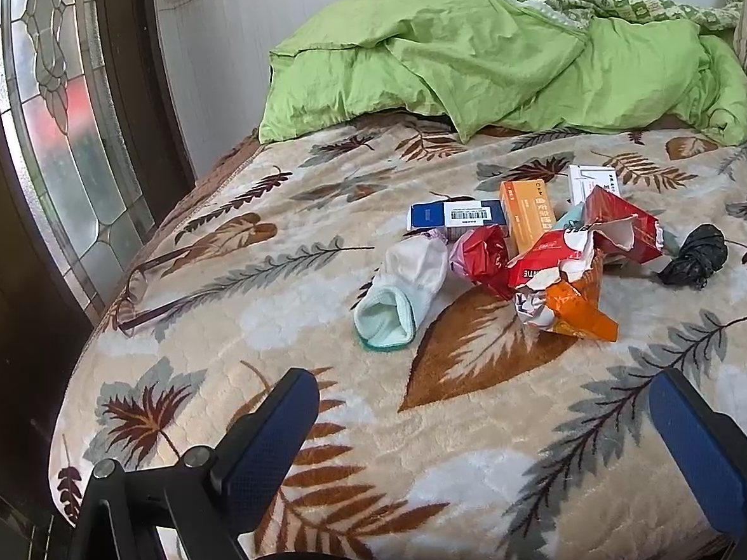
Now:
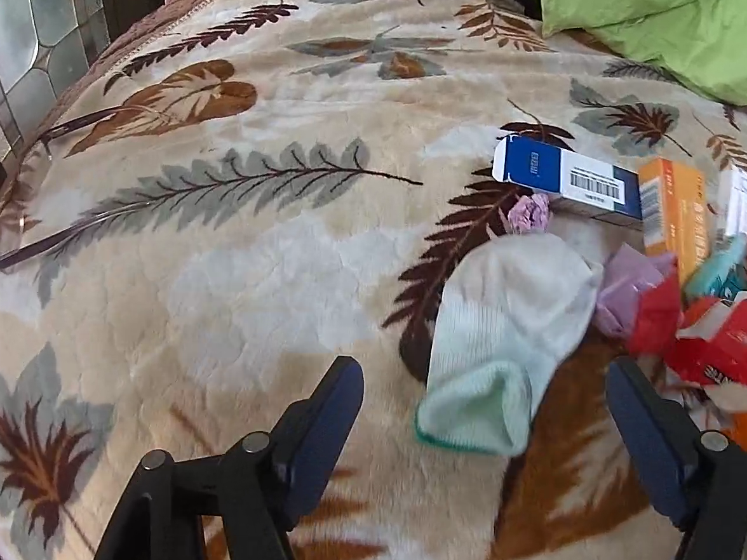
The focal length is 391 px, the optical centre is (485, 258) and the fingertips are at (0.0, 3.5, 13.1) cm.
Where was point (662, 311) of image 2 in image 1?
[474, 248]
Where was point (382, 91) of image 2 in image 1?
[348, 209]
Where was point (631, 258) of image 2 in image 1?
[465, 234]
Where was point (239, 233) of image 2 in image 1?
[277, 288]
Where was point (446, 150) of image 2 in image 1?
[388, 229]
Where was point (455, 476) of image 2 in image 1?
[385, 364]
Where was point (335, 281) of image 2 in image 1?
[327, 297]
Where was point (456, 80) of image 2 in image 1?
[392, 189]
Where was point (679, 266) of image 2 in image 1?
[527, 237]
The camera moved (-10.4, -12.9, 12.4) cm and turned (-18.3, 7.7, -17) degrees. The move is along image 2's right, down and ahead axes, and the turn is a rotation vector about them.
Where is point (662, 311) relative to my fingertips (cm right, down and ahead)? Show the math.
Same point in image 1: (474, 248)
Lens distortion: large, but it has little effect on this depth
With the camera's turn undone = (474, 248) rotated by (18.3, -7.7, 17) degrees = (442, 107)
Disparity in x = 442 - 662 = -220 px
Pixels from centre = 442 - 485 = -43 px
Depth = (focal length * move right - pixels from centre * move ahead) / disparity = (391 * (-10.4) - (-43) * 12.4) / (-220) = (-4066.4 - (-533.2)) / (-220) = -3533.2 / (-220) = 16.1 cm
Right of the camera ≈ 7.9 cm
Down from the camera ≈ 2.4 cm
From the fingertips = (right, down, depth) - fingertips = (7.9, 2.4, 16.1) - (0.0, 3.5, 13.1) = (7.9, -1.1, 3.0) cm
Between the fingers? no
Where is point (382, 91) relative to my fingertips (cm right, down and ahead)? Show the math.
Same point in image 1: (348, 209)
Lens distortion: too large to triangulate
Depth ≈ 27.5 cm
Right of the camera ≈ -7.9 cm
Down from the camera ≈ -12.9 cm
From the fingertips = (right, down, depth) - fingertips = (-7.9, -12.9, 27.5) - (0.0, 3.5, 13.1) = (-7.9, -16.4, 14.4) cm
Between the fingers? no
